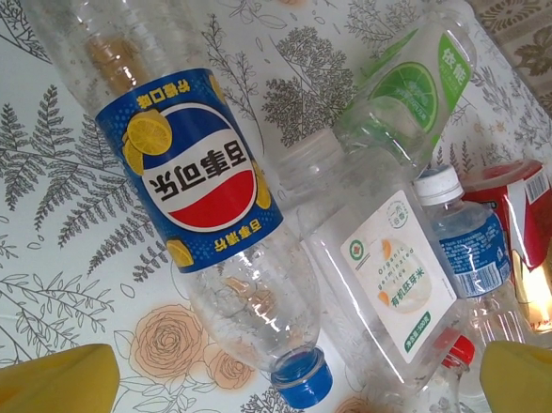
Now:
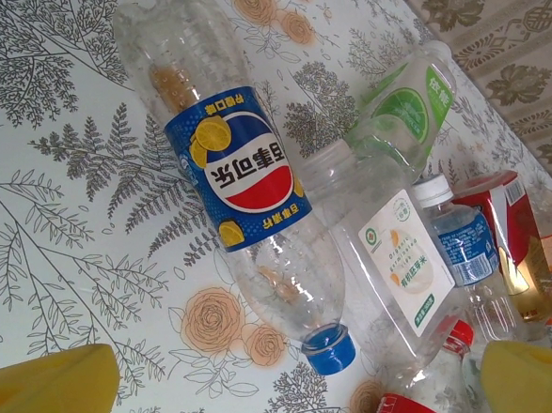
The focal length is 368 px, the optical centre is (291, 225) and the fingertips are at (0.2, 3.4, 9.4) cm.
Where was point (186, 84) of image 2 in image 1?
[115, 65]
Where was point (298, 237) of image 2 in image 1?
[264, 255]
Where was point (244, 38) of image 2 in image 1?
out of view
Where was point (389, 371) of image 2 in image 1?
[376, 389]
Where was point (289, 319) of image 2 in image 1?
[253, 349]
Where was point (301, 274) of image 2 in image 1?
[266, 302]
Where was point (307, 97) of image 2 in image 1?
[294, 71]
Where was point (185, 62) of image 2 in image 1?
[113, 34]
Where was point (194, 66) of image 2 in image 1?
[125, 39]
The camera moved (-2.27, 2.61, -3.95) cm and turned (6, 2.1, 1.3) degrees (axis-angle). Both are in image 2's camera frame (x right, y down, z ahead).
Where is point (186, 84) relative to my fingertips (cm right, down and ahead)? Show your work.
Same point in image 1: (115, 65)
Lens distortion: small
Corrected for the turn = (115, 65) rotated by (-6, -2.1, -1.3) degrees = (102, 111)
Parallax in x = 102 - 186 = -84 px
Pixels from centre = 102 - 291 = -189 px
Depth = (focal length * move right - pixels from centre * move ahead) / parallax = (368 * (-2.27) - (-189) * (-3.95)) / (-84) = (-835.36 - 746.55) / (-84) = -1581.91 / (-84) = 18.8 cm
Right of the camera = (x - centre x) * depth / focal length = (186 - 291) * 18.8 / 368 = -5.4 cm
Down from the camera = (y - centre y) * depth / focal length = (84 - 225) * 18.8 / 368 = -7.2 cm
Offset = (right, down, depth) - fingertips = (-5.4, -7.2, 18.8) - (0.2, 3.4, 9.4) = (-5.6, -10.6, 9.4) cm
If I closed now, would that point be between the fingertips? no
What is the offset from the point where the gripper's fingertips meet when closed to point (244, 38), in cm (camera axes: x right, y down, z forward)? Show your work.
Same point in image 1: out of view, so can't triangulate
Estimated depth ≈ 27.0 cm
Right of the camera ≈ -3.5 cm
Down from the camera ≈ -14.0 cm
Offset = (right, down, depth) - fingertips = (-3.5, -14.0, 27.0) - (0.2, 3.4, 9.4) = (-3.7, -17.4, 17.6) cm
If I closed now, would that point be between the fingertips? no
